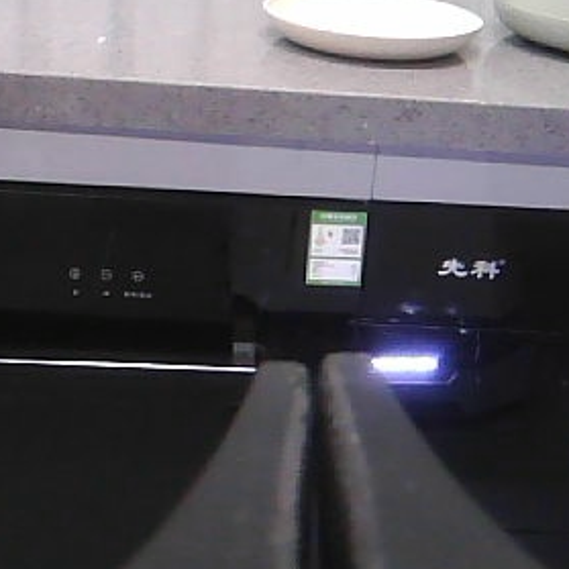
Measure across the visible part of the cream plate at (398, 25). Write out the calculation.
Physical span ≈ 17.8 cm
Opposite edges: (271, 19), (479, 29)
Apparent span = sqrt((479 - 271)^2 + (29 - 19)^2) = 208 px
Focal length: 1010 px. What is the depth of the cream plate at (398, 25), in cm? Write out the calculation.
Depth = focal length * physical span / apparent span = 1010 * 17.8 / 208 = 86.4 cm
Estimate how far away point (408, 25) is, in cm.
95.7
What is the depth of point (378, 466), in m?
0.090
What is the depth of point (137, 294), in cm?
81.3
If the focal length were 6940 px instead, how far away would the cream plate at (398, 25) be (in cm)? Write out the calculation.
Depth = focal length * physical span / apparent span = 6940 * 17.8 / 208 = 593.9 cm
